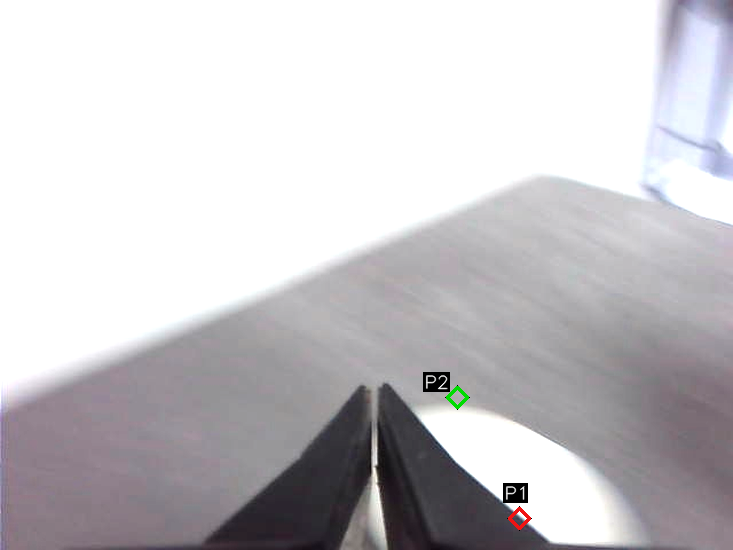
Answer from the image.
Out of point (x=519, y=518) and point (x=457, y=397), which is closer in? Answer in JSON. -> {"value": "point (x=519, y=518)"}
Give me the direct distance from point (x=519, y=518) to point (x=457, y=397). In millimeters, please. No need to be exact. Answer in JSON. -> {"value_mm": 547}
